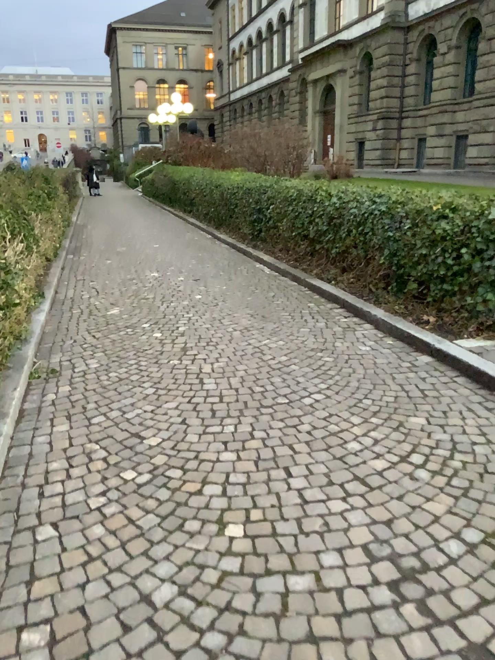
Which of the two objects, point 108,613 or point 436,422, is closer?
point 108,613

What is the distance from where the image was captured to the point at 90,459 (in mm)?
2844

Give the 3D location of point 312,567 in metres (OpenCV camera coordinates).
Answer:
(0.24, 0.91, 2.04)

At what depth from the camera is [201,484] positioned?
2.59 metres

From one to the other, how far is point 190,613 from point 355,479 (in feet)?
3.50

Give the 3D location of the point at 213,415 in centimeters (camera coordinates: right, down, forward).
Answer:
(-20, 56, 331)

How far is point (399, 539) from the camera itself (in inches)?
86.0

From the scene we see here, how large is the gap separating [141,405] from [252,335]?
1.49 metres

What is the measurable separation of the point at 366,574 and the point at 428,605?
0.23m

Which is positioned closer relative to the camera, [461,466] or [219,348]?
[461,466]

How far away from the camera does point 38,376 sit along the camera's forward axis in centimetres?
394

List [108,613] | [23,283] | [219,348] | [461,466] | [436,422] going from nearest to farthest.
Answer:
[108,613] → [461,466] → [436,422] → [219,348] → [23,283]

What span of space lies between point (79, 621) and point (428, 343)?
335 cm

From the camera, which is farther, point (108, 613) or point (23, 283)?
point (23, 283)

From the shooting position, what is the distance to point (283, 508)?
2395 mm

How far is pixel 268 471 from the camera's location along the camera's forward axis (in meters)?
2.68

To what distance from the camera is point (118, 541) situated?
220cm

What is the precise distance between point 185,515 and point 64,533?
1.65ft

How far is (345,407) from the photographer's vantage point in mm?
3375

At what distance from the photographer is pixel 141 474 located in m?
2.69

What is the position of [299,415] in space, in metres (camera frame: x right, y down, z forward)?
(0.32, 0.56, 3.29)

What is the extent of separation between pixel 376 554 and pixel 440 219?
3.53m

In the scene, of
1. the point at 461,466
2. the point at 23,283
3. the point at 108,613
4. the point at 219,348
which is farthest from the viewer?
the point at 23,283
